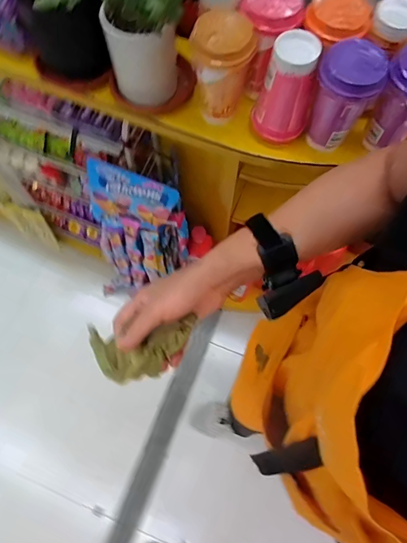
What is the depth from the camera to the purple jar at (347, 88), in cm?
52.3
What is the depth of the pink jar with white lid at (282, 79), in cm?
51.9
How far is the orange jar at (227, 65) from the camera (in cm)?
53.1
